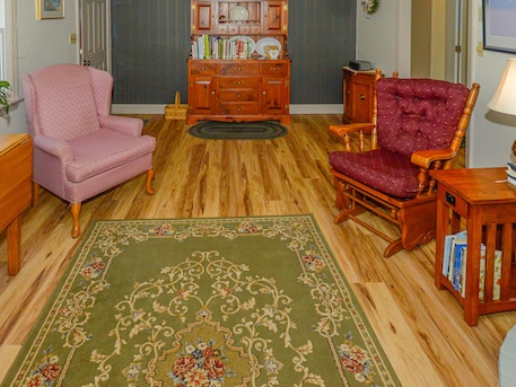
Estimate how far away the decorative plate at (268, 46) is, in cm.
747.1
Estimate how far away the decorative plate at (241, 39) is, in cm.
742.6
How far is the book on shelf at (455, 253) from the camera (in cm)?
262.9
